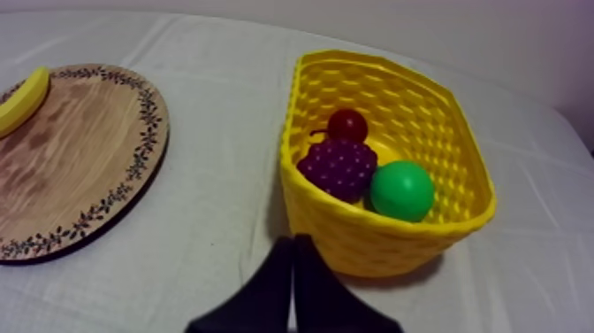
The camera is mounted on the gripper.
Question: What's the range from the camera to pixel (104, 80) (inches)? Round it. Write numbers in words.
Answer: sixteen inches

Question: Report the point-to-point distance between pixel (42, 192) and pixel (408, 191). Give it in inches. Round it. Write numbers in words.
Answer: fourteen inches

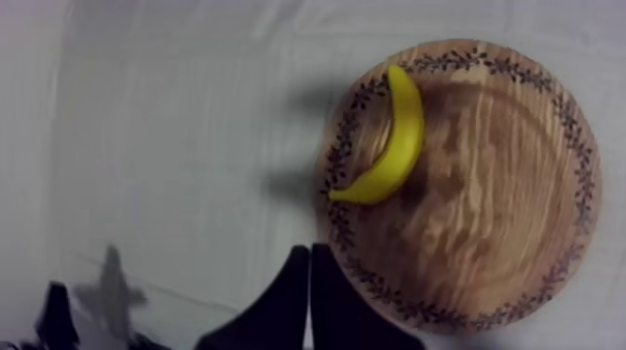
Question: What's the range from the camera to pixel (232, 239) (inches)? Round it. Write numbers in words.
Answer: seventeen inches

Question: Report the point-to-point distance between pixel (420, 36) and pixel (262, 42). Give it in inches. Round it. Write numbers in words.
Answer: seven inches

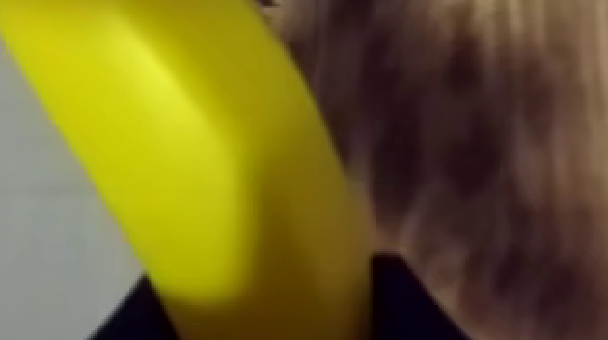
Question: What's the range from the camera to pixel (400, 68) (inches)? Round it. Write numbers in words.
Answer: fourteen inches

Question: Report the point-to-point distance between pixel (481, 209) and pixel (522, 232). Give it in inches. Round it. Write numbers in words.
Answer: one inch

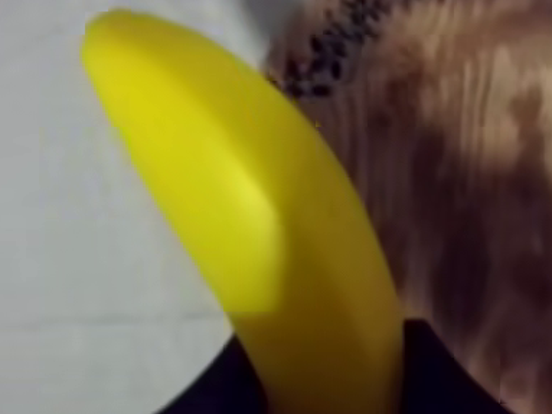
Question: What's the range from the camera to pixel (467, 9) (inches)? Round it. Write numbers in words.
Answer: seven inches

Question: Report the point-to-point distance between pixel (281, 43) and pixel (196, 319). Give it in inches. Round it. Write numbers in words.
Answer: six inches

